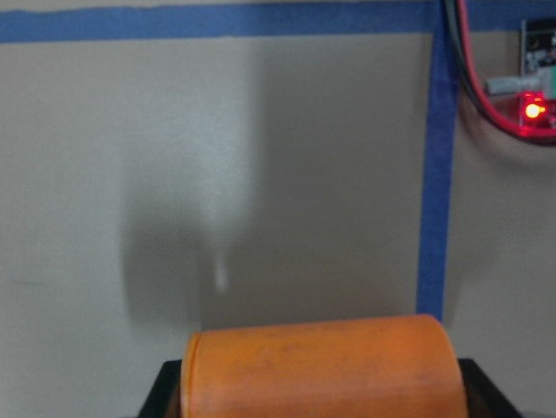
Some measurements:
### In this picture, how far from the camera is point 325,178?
About 15.6 cm.

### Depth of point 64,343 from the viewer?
About 16.6 cm.

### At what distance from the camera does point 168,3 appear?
About 14.2 cm.

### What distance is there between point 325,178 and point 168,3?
About 7.5 cm.

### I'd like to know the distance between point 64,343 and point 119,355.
About 2.1 cm.

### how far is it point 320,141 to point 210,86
About 4.0 cm.

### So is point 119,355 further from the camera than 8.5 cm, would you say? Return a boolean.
True

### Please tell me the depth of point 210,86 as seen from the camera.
About 14.8 cm.

